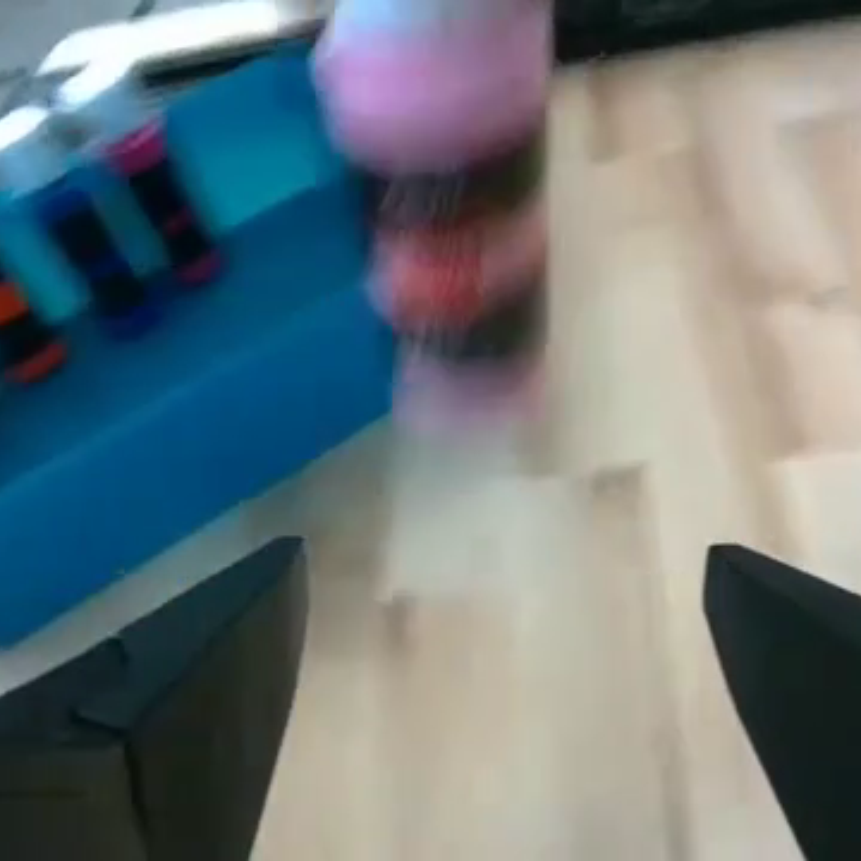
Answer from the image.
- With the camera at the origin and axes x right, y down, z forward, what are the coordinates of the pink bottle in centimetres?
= 0.0, -4.6, 9.7
